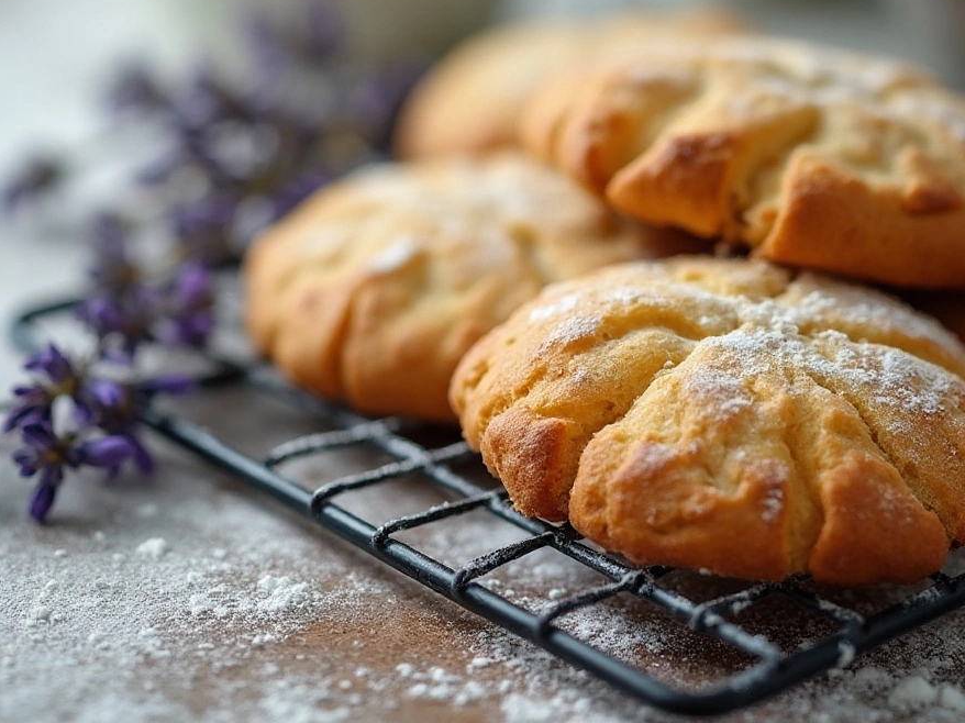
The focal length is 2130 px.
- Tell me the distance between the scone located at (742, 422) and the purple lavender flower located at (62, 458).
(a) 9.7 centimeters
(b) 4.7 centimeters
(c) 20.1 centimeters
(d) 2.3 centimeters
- (a)
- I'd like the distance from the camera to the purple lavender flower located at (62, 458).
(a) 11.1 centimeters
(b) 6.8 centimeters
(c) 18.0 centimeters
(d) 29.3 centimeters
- (d)
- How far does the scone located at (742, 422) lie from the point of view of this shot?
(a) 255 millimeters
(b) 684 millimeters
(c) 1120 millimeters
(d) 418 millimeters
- (a)
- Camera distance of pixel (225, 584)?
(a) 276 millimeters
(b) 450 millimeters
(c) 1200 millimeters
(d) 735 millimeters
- (a)
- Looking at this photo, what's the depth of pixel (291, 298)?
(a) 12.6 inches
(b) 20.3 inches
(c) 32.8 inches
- (a)
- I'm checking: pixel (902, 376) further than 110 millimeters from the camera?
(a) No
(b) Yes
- (b)
